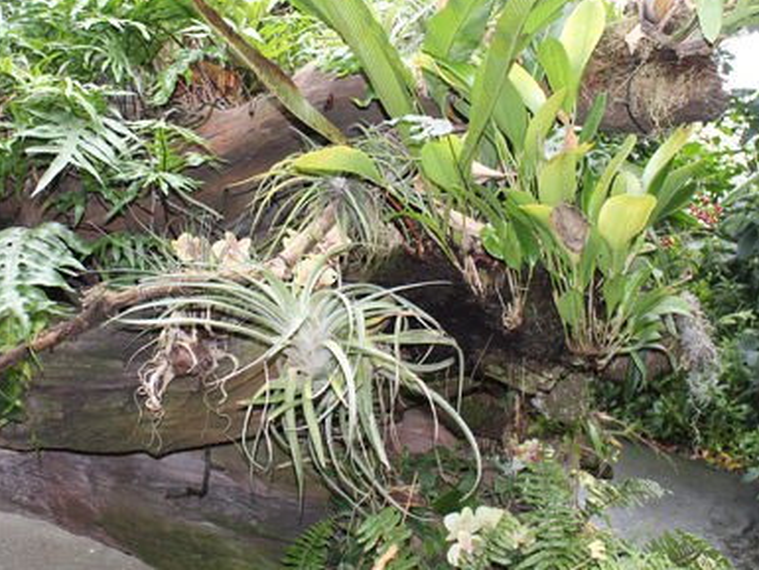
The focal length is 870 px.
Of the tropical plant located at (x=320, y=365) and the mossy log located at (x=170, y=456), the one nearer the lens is the tropical plant.
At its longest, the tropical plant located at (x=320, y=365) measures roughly 0.65 metres.
